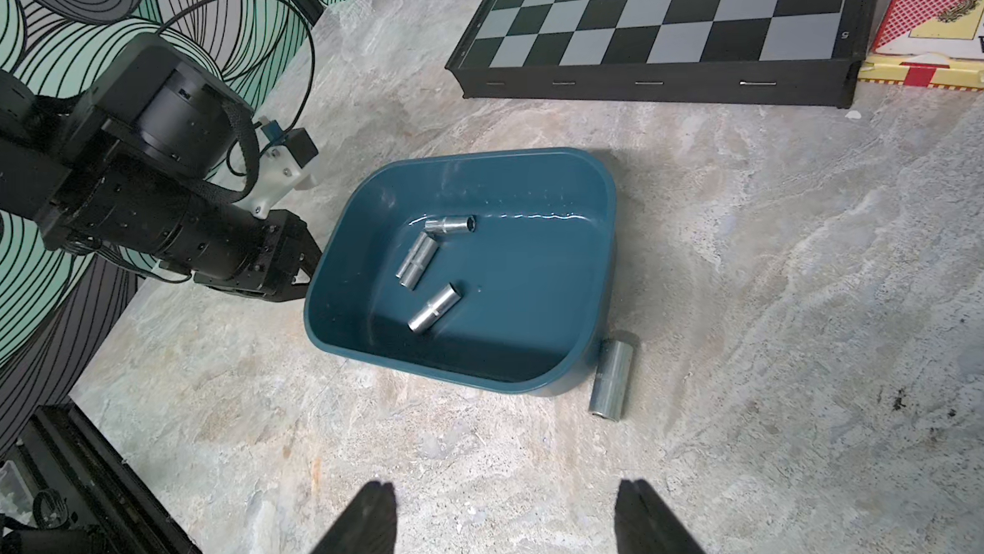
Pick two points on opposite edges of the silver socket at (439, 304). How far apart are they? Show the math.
Real span ≈ 4.7 cm
Edge pixels: (411, 329), (455, 290)
Span in pixels = sqrt((455 - 411)^2 + (329 - 290)^2) = 59 px
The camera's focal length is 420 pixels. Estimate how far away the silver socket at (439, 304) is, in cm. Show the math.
Depth = focal length * real span / span in pixels = 420 * 4.7 / 59 = 33.5 cm
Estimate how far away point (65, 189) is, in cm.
26.0
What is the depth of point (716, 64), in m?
0.302
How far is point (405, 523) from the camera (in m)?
0.296
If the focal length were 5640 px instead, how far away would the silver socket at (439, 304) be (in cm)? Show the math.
Depth = focal length * real span / span in pixels = 5640 * 4.7 / 59 = 449.3 cm
